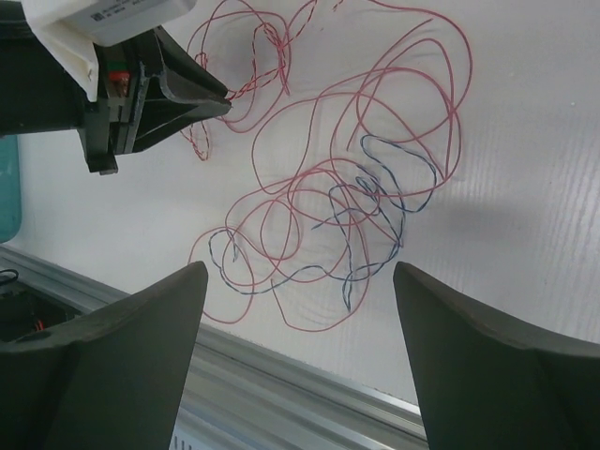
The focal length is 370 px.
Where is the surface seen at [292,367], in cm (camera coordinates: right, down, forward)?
(-0.8, 11.8, 31.2)

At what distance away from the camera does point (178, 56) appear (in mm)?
214

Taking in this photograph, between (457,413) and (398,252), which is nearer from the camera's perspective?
(457,413)

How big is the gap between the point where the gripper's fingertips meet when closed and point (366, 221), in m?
0.12

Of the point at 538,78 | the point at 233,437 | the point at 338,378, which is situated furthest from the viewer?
the point at 233,437

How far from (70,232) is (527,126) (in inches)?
19.55

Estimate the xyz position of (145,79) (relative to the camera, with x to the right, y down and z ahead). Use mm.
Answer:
(-69, -67, 162)

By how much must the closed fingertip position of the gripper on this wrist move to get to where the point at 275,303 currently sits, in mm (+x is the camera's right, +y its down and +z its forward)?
(-21, 44, 161)

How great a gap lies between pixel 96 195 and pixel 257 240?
0.772 ft

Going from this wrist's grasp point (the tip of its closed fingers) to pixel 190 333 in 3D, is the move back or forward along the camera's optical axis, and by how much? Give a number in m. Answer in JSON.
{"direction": "back", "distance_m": 0.021}

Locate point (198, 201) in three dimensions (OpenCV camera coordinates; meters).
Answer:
(-0.096, -0.027, 0.341)

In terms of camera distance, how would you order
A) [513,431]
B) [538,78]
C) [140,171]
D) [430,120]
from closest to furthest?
[513,431], [538,78], [430,120], [140,171]

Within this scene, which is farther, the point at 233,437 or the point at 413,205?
the point at 233,437

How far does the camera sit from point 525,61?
20.2 cm

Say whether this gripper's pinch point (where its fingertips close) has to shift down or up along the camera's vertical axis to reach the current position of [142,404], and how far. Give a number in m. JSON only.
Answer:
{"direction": "down", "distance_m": 0.026}

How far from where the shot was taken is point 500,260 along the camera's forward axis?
22.0 cm

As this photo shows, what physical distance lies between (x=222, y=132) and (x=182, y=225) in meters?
0.10

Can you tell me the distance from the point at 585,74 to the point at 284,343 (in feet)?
0.89

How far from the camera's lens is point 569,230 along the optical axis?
201 millimetres

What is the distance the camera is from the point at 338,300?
27.9 cm

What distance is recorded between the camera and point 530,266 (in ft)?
0.70

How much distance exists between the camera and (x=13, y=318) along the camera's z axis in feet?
1.59

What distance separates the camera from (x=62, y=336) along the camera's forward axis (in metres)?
0.07

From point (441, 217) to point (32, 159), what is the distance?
526mm

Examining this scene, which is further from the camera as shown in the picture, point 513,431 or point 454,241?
point 454,241

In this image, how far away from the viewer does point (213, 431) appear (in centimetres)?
36.7

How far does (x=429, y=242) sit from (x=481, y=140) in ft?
0.23
